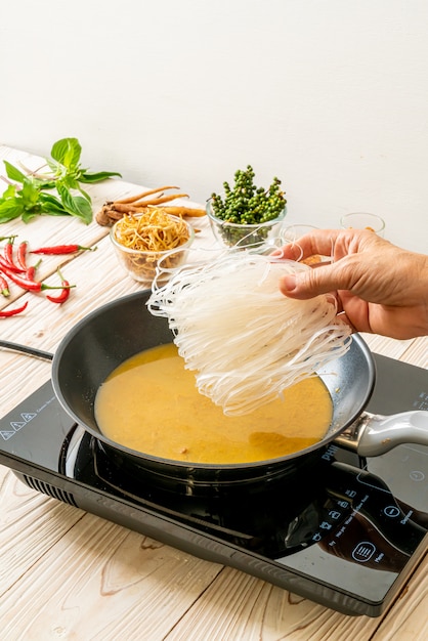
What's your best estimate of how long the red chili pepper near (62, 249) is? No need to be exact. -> Approximately 7 centimetres.
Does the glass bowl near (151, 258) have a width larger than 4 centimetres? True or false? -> True
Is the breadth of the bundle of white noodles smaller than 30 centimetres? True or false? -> True
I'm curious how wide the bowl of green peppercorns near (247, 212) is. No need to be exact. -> 9 centimetres
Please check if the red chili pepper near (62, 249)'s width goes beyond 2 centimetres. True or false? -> False
